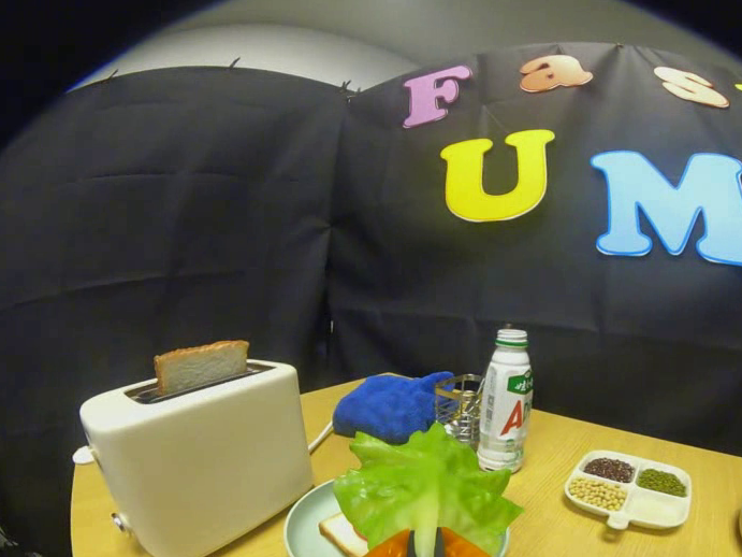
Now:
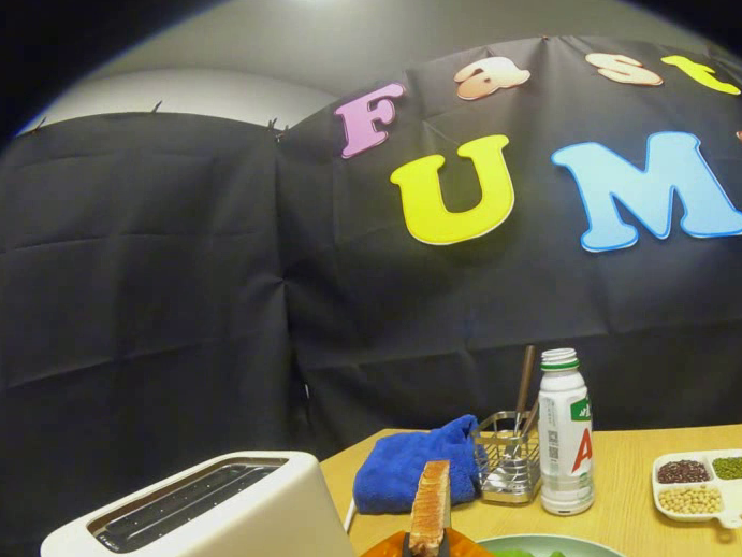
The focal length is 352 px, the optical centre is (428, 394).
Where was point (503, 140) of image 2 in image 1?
[549, 135]
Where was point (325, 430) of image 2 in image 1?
[339, 364]
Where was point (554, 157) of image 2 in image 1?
[594, 159]
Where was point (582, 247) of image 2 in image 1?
[596, 248]
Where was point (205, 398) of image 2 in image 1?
[236, 322]
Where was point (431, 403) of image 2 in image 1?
[433, 359]
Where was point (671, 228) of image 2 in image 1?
[686, 246]
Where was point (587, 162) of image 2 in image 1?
[623, 170]
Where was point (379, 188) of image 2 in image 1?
[429, 160]
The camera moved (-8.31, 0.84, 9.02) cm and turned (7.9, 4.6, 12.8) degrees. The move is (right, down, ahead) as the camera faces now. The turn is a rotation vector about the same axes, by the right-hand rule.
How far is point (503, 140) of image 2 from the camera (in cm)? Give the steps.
Same point in image 1: (549, 135)
Lens distortion: too large to triangulate
Estimated depth ≈ 61.1 cm
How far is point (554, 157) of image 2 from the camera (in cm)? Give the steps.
Same point in image 1: (594, 159)
Lens distortion: too large to triangulate
Estimated depth ≈ 56.5 cm
